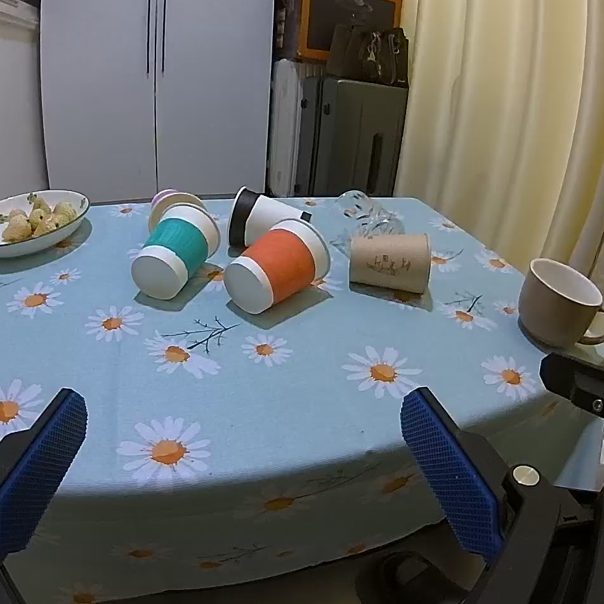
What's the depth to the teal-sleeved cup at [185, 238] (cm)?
I'd say 39.1cm.
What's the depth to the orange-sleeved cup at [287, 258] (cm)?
I'd say 36.9cm.
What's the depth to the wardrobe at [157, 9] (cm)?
I'd say 130.4cm.
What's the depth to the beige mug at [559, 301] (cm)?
I'd say 30.2cm.
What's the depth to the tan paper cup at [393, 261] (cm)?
I'd say 39.4cm.
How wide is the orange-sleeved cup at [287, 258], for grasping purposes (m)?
It's about 0.064m across.
